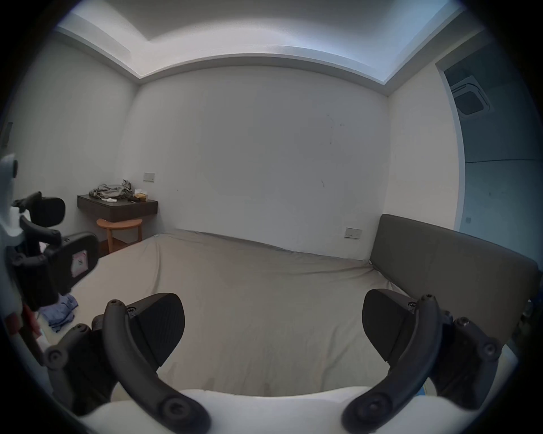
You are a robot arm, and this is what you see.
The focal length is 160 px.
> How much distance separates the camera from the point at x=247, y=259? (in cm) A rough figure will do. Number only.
111
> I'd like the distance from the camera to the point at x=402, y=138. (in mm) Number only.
1060
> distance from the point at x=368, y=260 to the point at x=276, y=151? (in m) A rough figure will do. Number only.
1.40
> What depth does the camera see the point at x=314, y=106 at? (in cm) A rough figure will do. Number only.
126
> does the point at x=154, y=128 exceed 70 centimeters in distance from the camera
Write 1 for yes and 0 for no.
1
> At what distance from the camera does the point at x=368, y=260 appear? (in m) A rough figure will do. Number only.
1.43
